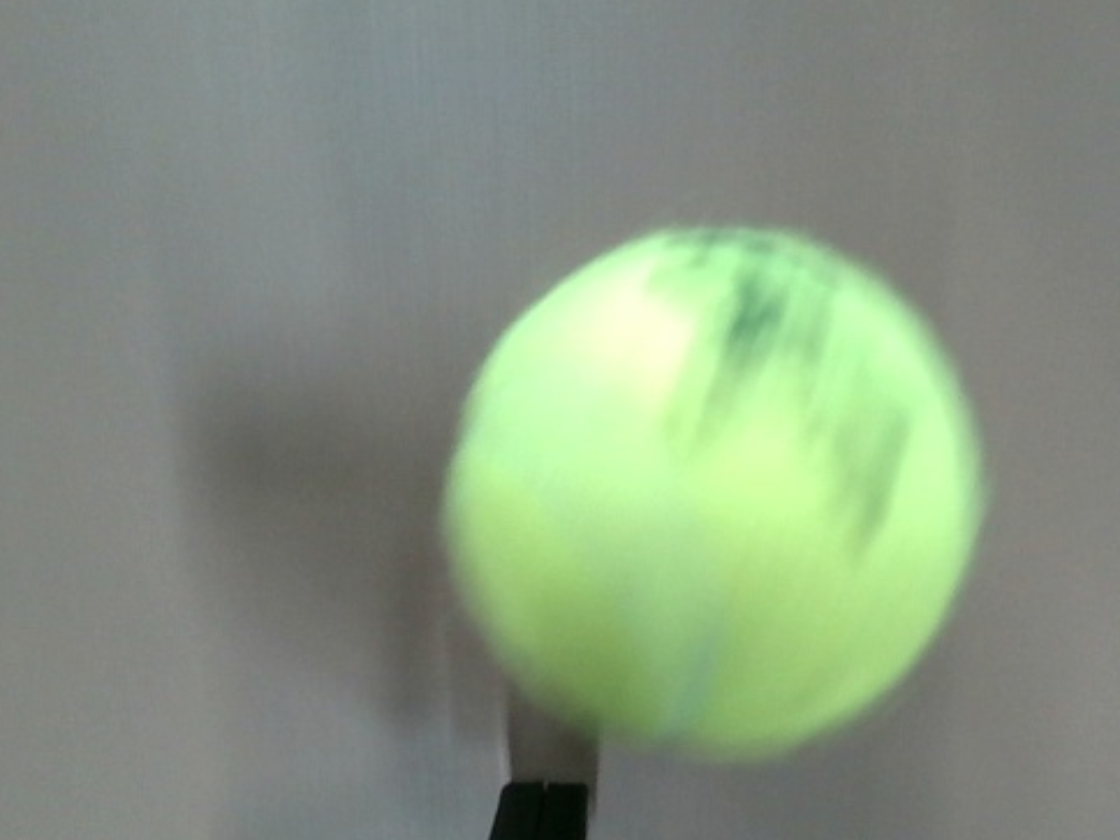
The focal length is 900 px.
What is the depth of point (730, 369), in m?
0.12
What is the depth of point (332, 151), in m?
0.14
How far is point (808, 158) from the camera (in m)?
0.15
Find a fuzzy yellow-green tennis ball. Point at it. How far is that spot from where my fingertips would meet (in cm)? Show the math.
Where the fingertips would meet: pixel (545, 837), depth ≈ 16.4 cm
Fuzzy yellow-green tennis ball: pixel (716, 498), depth ≈ 12.5 cm
Forward = object depth - fingertip depth = 12.5 - 16.4 = -3.9 cm
Right of the fingertips ≈ 2.6 cm
Down from the fingertips ≈ -6.2 cm
Total distance = √(forward² + right² + down²) = √((-3.9)² + 2.6² + (-6.2)²) = 7.8 cm
